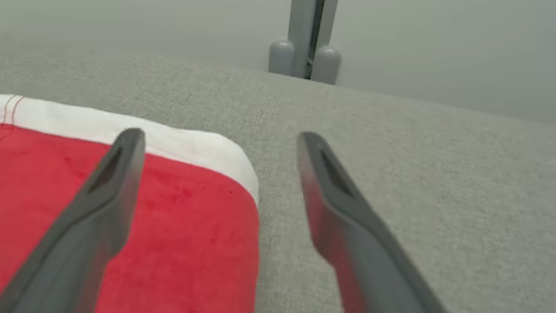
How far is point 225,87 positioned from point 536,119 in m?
0.49

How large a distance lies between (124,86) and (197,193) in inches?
6.70

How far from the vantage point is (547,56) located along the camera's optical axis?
1.707 feet

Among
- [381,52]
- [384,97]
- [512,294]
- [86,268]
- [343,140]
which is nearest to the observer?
[86,268]

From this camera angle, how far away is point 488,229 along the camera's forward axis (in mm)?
227

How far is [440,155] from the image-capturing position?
10.68 inches

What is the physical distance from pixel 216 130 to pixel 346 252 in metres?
0.19

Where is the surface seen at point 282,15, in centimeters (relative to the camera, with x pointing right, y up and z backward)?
(0.7, 20.6, -55.6)

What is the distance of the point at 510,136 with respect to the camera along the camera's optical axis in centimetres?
30.2

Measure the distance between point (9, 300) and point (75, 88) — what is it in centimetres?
26.5

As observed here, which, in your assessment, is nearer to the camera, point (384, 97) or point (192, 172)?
point (192, 172)

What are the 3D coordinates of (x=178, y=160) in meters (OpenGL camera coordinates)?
(-0.046, -0.002, -0.173)

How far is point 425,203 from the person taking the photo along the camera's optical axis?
236mm

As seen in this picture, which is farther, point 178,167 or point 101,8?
point 101,8

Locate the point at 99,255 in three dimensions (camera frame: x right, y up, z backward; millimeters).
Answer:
(-35, -19, -73)

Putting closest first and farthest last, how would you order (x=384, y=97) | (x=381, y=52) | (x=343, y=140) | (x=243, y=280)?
(x=243, y=280), (x=343, y=140), (x=384, y=97), (x=381, y=52)

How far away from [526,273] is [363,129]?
123mm

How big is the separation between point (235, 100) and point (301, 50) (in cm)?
33.2

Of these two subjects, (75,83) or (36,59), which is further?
(36,59)

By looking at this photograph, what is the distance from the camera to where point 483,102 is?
1.926ft

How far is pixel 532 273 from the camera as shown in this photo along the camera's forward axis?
0.692 ft

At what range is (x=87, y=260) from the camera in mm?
68

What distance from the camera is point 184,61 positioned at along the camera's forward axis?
0.35m
